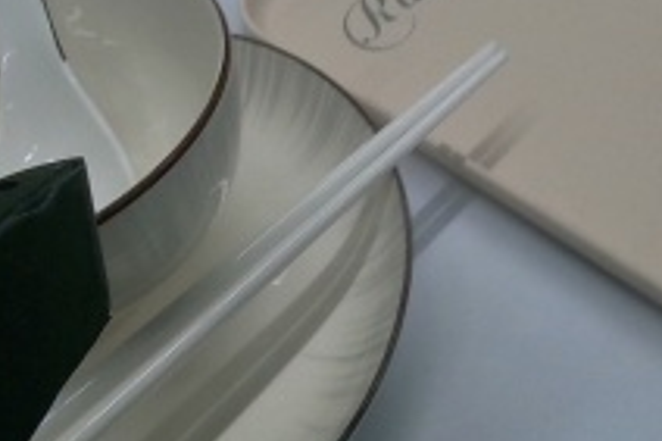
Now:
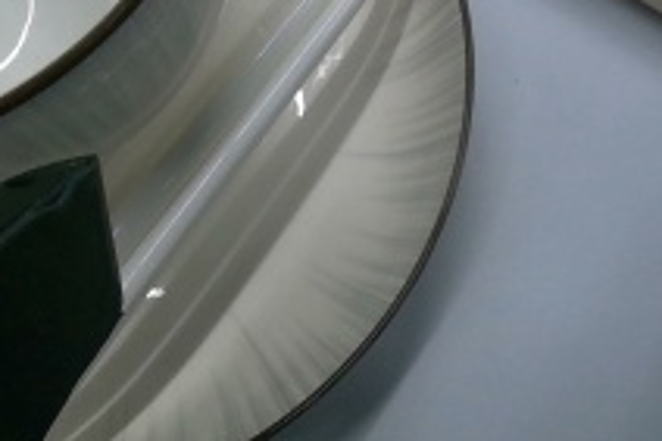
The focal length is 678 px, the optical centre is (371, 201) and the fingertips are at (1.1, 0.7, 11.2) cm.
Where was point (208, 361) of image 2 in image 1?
out of view
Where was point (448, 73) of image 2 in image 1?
[391, 291]
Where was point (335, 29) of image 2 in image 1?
[307, 239]
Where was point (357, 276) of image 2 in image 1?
out of view
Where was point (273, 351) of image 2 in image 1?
out of view
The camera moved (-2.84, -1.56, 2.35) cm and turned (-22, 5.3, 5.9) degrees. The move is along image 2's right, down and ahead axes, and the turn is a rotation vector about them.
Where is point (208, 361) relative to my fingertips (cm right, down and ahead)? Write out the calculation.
Match in image 1: out of view, so can't triangulate
Depth by eye ≈ 14.3 cm
Right of the camera = (x − centre x) × depth ÷ focal length = (208 − 371) × 14.3 ÷ 678 = -3.4 cm
Down from the camera = (y − centre y) × depth ÷ focal length = (361 − 201) × 14.3 ÷ 678 = 3.4 cm
From the fingertips = (right, down, depth) − fingertips = (-3.4, 3.4, 14.3) − (1.1, 0.7, 11.2) = (-4.5, 2.7, 3.1) cm
Would the fingertips close on that exact spot? no
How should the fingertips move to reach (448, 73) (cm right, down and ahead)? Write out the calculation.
Match in image 1: (391, 291)
Lens distortion: small
Without the rotation = (391, 291) rotated by (22, -5.3, -5.9) degrees = (323, 27)
Shift in x = 323 − 448 = -125 px
Pixels from centre = 323 − 371 = -48 px
Depth = (focal length × move right − pixels from centre × move ahead) ÷ shift = (678 × (-2.84) − (-48) × 2.35) ÷ (-125) = (-1925.52 − (-112.8)) ÷ (-125) = -1812.72 ÷ (-125) = 14.5 cm
Right of the camera = (x − centre x) × depth ÷ focal length = (448 − 371) × 14.5 ÷ 678 = 1.6 cm
Down from the camera = (y − centre y) × depth ÷ focal length = (73 − 201) × 14.5 ÷ 678 = -2.7 cm
From the fingertips = (right, down, depth) − fingertips = (1.6, -2.7, 14.5) − (1.1, 0.7, 11.2) = (0.5, -3.4, 3.3) cm
Would the fingertips close on that exact spot? no
